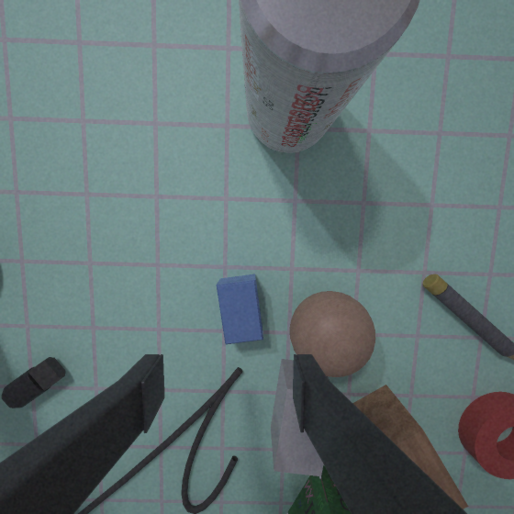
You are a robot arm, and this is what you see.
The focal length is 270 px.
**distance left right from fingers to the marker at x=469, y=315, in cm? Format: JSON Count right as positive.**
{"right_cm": 18.5}

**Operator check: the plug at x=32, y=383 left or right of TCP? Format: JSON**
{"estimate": "left"}

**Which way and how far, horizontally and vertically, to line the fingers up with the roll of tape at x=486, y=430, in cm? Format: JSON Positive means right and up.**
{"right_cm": 20.6, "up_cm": -10.9}

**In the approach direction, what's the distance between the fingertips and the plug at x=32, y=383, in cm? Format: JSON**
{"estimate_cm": 10.3}

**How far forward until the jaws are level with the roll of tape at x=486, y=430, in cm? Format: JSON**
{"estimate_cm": 9.7}

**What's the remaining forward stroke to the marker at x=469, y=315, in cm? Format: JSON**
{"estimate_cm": 10.2}

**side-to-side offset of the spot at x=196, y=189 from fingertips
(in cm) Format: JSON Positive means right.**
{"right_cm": -3.5}

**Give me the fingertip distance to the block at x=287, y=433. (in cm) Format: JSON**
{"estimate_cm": 12.1}

